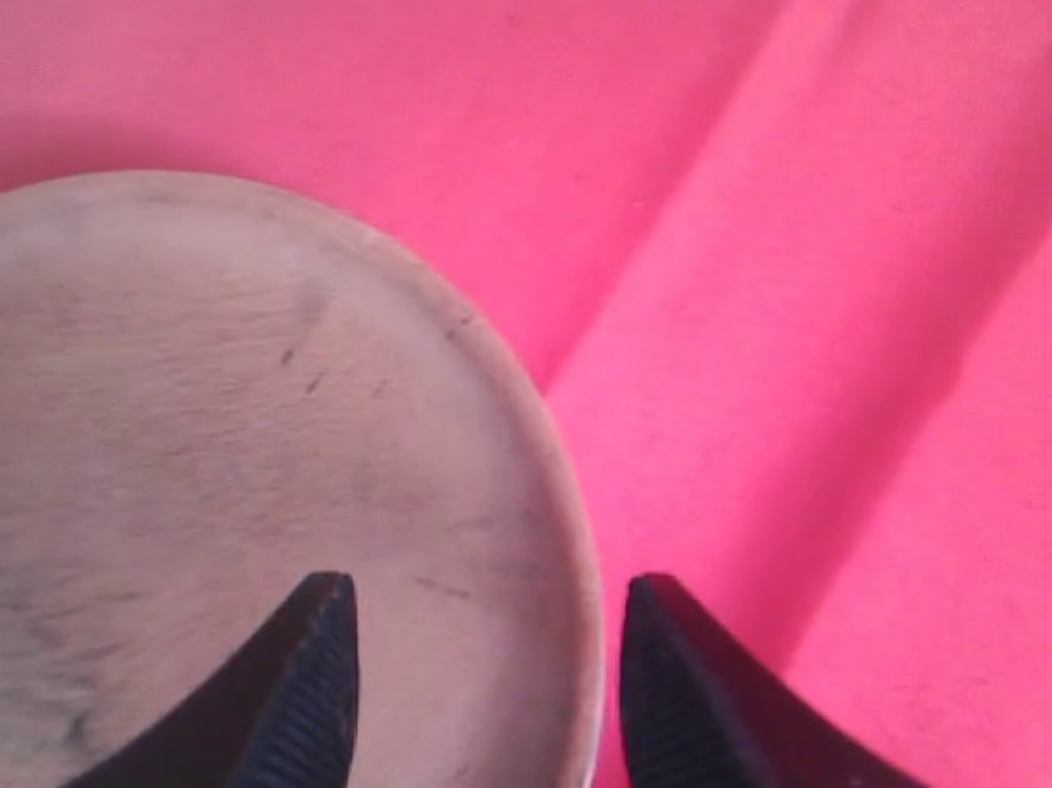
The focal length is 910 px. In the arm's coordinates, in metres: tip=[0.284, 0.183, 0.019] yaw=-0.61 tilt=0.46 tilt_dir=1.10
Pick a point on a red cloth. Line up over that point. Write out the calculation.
Red cloth: pixel (764, 217)
Spot straight below the gripper: (503, 609)
Error right in the image ≈ 0.045 m
Error up in the image ≈ 0.070 m
Image right, in the arm's axes = (cos(yaw), sin(yaw)) = (cos(-0.61), sin(-0.61)) = (0.820, -0.573)
Image up, in the arm's axes = (-sin(yaw), cos(yaw)) = (0.573, 0.820)
Move = error right · image right + error up · image up = 0.045 · (0.820, -0.573) + 0.070 · (0.573, 0.820) = (0.077, 0.032) m
Target = tip + move = (0.284, 0.183) + (0.077, 0.032) = (0.361, 0.215) m
Distance to move = √(0.077² + 0.032²) = 0.083 m
Lined up before moving (within 0.02 m)? 0.083 ≥ 0.02, so no
